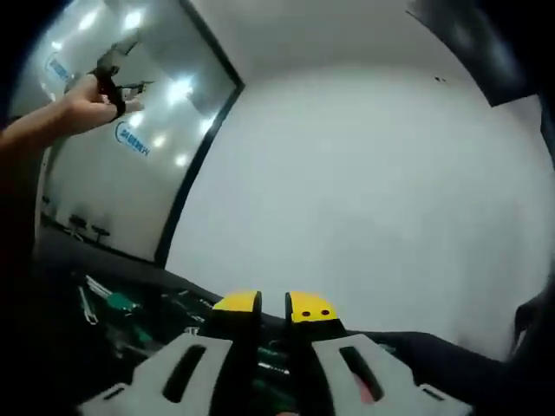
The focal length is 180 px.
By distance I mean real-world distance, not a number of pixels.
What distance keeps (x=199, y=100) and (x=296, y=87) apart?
26.42 inches

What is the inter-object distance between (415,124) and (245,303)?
102.8cm

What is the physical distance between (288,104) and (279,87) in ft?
0.91

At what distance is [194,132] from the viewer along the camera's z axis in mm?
1034

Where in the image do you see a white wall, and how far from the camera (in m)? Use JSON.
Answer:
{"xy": [364, 191], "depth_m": 0.644}

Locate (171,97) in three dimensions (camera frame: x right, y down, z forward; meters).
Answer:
(-0.620, -0.648, 0.809)

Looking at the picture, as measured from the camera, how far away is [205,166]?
3.443 feet

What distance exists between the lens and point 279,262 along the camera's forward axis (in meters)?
0.66

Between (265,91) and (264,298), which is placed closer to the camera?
(264,298)

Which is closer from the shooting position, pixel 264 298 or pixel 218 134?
pixel 264 298

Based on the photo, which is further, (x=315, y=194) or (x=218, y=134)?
(x=218, y=134)

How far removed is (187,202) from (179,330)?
2.960ft

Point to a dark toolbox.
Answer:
(61, 269)

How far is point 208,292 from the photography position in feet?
2.06

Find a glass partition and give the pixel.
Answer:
(130, 147)

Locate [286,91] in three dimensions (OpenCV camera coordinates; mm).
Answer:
(72, -799, 1085)

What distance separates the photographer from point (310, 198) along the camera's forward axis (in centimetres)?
71.6

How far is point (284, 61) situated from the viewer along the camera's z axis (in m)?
1.10

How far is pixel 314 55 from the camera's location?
99.0 cm

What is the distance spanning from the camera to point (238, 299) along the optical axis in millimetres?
91
